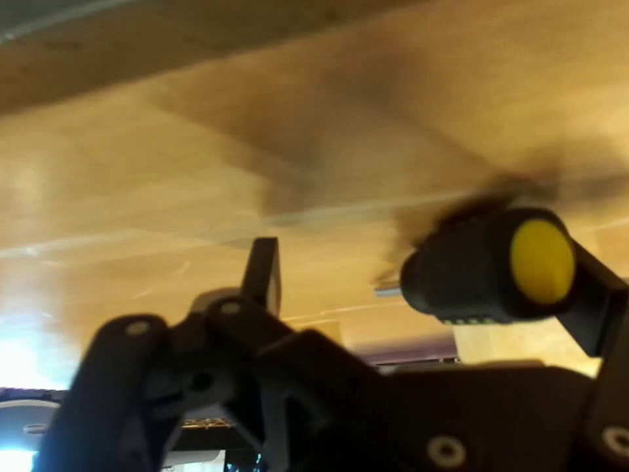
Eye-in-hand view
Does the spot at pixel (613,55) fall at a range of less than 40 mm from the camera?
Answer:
nope
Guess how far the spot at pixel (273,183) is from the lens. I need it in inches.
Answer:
~5.0 in
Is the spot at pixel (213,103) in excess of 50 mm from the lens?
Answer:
yep
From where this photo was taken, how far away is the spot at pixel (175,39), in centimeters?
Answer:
~8.3 cm
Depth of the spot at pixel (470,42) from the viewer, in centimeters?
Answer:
~8.3 cm
